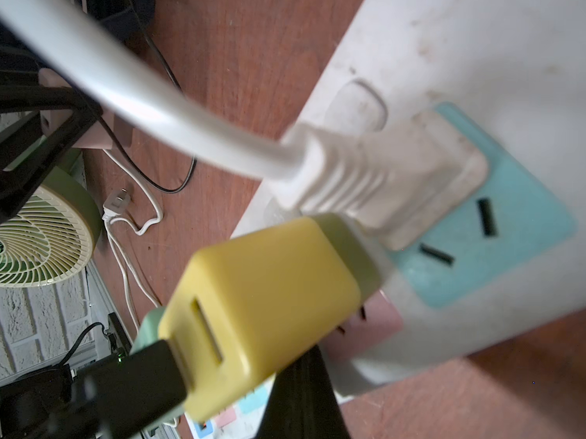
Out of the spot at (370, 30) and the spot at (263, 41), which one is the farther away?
spot at (263, 41)
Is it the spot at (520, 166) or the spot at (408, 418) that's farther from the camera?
spot at (408, 418)
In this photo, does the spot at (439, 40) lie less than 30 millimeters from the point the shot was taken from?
No.
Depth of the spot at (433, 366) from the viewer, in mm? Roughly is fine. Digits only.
95
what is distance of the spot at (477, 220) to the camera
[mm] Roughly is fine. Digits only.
67
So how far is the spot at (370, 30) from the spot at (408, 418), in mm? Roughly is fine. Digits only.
139
